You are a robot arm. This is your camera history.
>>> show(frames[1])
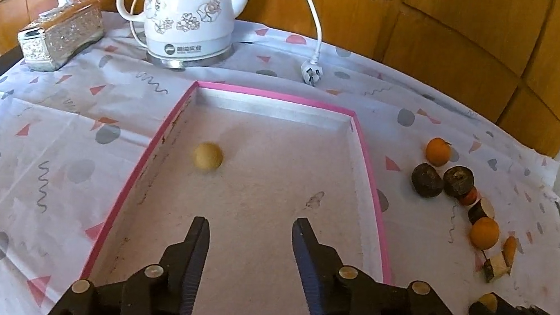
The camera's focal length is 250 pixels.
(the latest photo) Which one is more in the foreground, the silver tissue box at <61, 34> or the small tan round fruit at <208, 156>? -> the small tan round fruit
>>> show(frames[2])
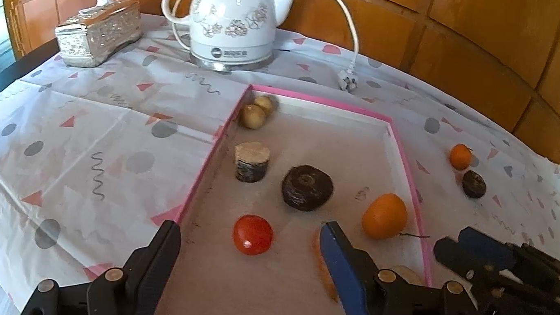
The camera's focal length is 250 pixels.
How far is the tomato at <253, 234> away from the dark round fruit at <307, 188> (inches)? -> roughly 2.4 inches
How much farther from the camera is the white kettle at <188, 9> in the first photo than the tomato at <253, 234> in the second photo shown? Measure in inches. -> 5.3 inches
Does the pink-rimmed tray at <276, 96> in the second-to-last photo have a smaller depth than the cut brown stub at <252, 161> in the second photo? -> nope
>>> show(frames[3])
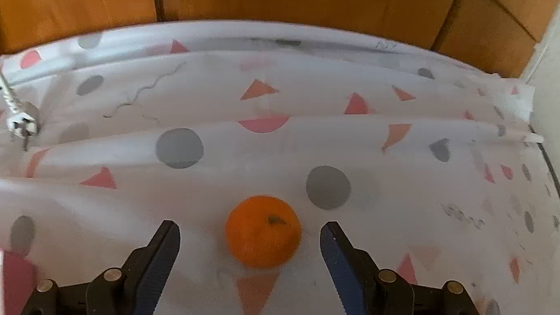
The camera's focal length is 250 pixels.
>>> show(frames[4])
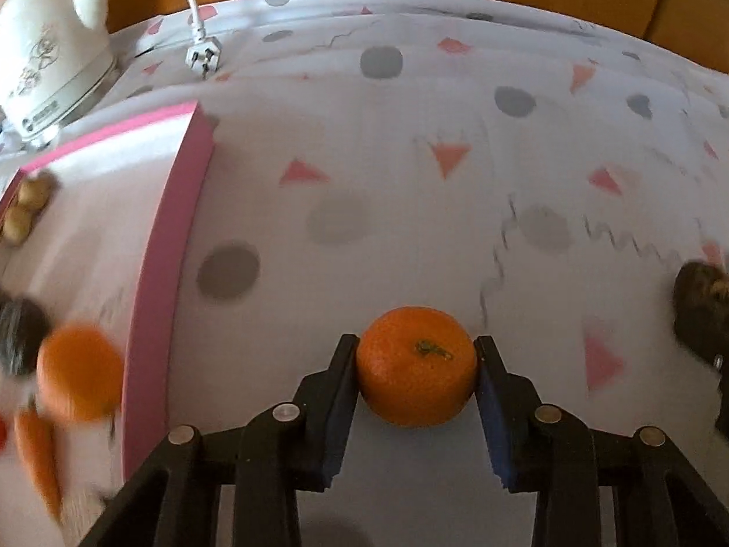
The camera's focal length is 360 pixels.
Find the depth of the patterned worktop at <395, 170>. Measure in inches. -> roughly 7.3 inches
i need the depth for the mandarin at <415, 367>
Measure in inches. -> roughly 3.7 inches
